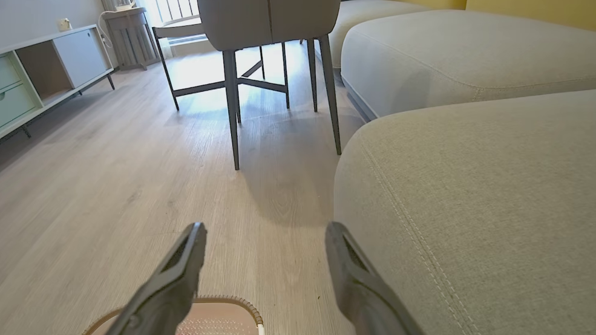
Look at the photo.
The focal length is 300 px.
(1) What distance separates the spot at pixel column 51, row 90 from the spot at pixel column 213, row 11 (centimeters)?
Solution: Roughly 174.5 cm.
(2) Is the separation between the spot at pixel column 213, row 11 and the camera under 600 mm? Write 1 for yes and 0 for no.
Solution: 0
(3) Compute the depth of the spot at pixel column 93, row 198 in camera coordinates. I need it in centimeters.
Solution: 103.5 cm, roughly.
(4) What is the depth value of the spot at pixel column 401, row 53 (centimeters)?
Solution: Estimated at 95.4 cm.
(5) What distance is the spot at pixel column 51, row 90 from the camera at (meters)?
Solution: Somewhere near 1.861 m.
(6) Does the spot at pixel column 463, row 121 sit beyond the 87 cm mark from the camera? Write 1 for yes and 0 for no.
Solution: 0
